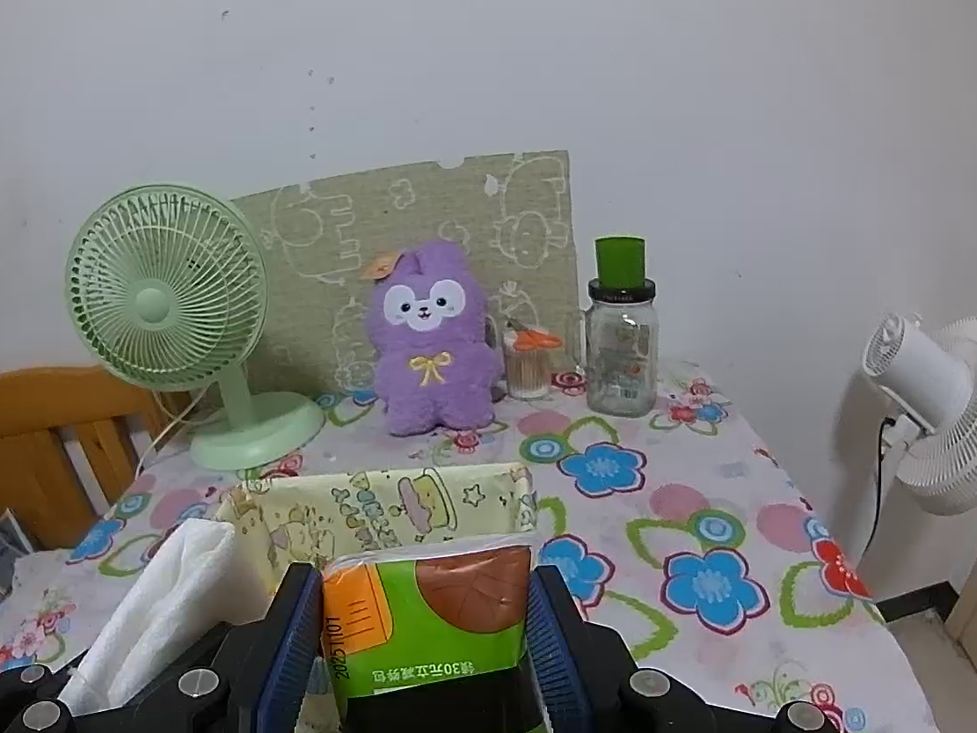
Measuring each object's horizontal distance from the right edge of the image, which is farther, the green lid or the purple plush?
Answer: The purple plush.
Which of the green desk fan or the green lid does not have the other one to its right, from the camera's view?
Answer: The green lid.
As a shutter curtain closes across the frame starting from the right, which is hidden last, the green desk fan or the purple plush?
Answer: The green desk fan.
